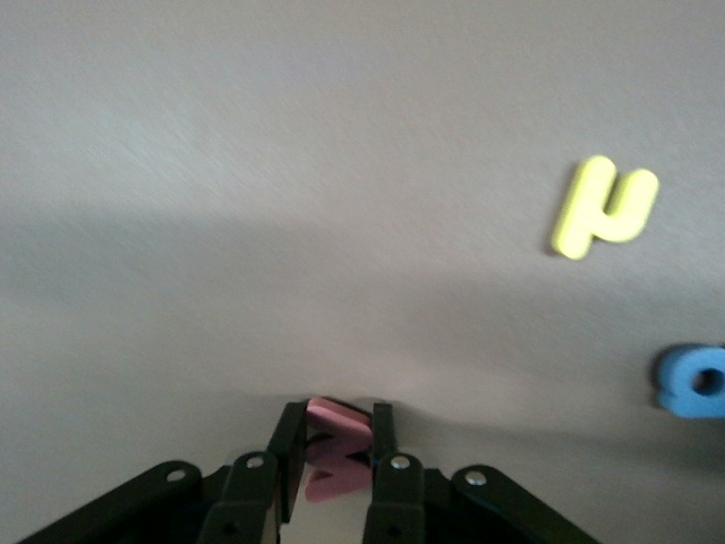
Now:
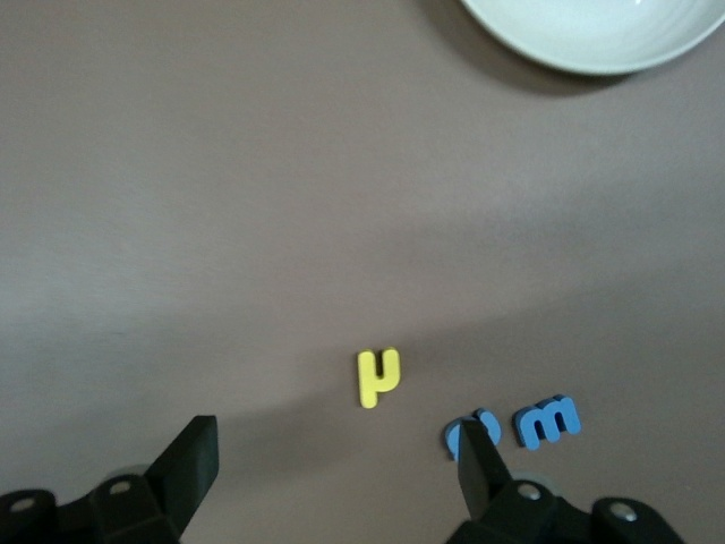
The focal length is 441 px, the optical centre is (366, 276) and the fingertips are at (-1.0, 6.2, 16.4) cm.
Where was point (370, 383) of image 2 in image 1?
[589, 217]
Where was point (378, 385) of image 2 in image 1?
[599, 225]
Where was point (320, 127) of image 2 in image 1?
out of view
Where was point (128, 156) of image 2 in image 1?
out of view
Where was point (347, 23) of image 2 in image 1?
out of view
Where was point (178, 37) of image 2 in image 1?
out of view
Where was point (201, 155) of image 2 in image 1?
out of view
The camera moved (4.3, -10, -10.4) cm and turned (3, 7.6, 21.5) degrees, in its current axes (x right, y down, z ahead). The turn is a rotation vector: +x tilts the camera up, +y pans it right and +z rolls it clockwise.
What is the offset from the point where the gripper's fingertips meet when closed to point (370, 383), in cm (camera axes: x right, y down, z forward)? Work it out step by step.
Match in image 1: (589, 217)
Lens distortion: small
With the camera's turn undone = (589, 217) rotated by (-3, -7.6, -21.5) degrees = (489, 180)
Shift in y = 180 - 383 = -203 px
Pixels from centre = 180 - 276 = -96 px
Depth = (focal length · move down - pixels from centre · move ahead) / shift = (441 · (-10) - (-96) · (-10.4)) / (-203) = (-4410 - 998.4) / (-203) = -5408.4 / (-203) = 26.6 cm
Right of the camera = (x - centre x) · depth / focal length = (370 - 366) · 26.6 / 441 = 0.2 cm
Down from the camera = (y - centre y) · depth / focal length = (383 - 276) · 26.6 / 441 = 6.5 cm
From the fingertips = (right, down, depth) - fingertips = (0.2, 6.5, 26.6) - (-1.0, 6.2, 16.4) = (1.2, 0.3, 10.2) cm
If I closed now, would that point be between the fingertips? no
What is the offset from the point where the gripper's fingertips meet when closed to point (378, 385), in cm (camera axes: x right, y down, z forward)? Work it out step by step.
Match in image 1: (599, 225)
Lens distortion: small
With the camera's turn undone = (599, 225) rotated by (-3, -7.6, -21.5) degrees = (500, 184)
Shift in y = 184 - 385 = -201 px
Pixels from centre = 184 - 276 = -92 px
Depth = (focal length · move down - pixels from centre · move ahead) / shift = (441 · (-10) - (-92) · (-10.4)) / (-201) = (-4410 - 956.8) / (-201) = -5366.8 / (-201) = 26.7 cm
Right of the camera = (x - centre x) · depth / focal length = (378 - 366) · 26.7 / 441 = 0.7 cm
Down from the camera = (y - centre y) · depth / focal length = (385 - 276) · 26.7 / 441 = 6.6 cm
From the fingertips = (right, down, depth) - fingertips = (0.7, 6.6, 26.7) - (-1.0, 6.2, 16.4) = (1.7, 0.4, 10.3) cm
If I closed now, would that point be between the fingertips? no
